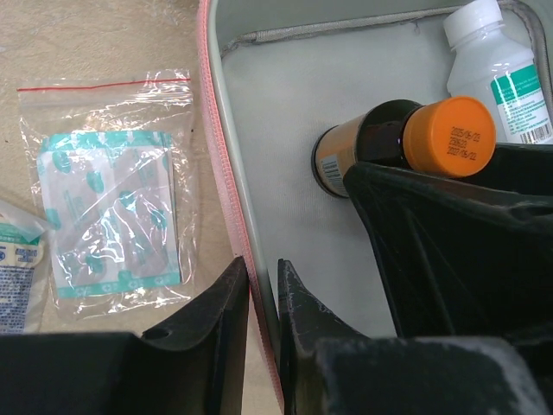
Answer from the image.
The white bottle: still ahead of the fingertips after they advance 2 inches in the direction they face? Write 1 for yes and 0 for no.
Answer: 1
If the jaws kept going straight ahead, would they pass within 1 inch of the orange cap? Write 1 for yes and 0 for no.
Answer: 0
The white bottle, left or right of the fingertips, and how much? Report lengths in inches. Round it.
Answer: right: 5 inches
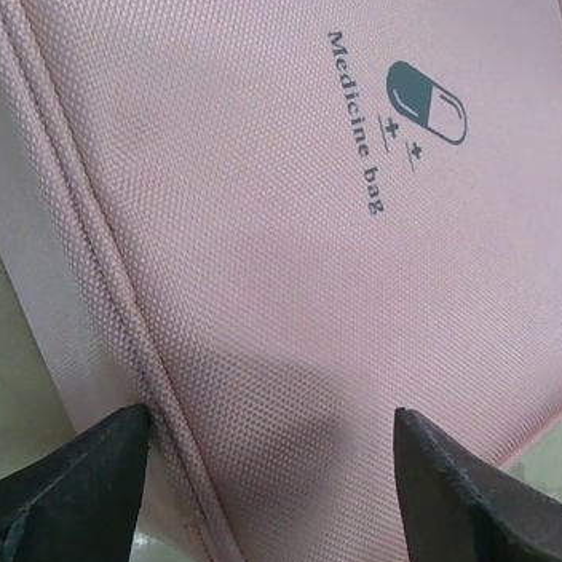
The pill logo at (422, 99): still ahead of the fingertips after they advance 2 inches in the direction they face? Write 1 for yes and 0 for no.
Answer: 1
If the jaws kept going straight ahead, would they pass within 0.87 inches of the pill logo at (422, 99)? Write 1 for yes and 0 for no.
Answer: 0
